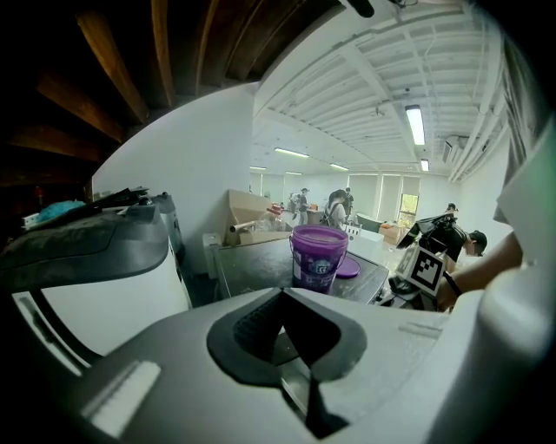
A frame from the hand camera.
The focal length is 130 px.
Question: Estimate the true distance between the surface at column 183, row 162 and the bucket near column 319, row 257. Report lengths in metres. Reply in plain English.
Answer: Between the surface at column 183, row 162 and the bucket near column 319, row 257, the distance is 1.43 m.

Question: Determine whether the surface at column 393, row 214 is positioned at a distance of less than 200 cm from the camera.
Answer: No

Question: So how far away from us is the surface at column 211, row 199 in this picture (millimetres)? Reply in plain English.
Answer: Seen from the camera, the surface at column 211, row 199 lies at a depth of 1304 mm.

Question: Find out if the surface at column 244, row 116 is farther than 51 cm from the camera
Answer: Yes

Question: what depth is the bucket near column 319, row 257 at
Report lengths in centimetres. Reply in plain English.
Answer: Relative to the camera, the bucket near column 319, row 257 sits at a depth of 31 cm.

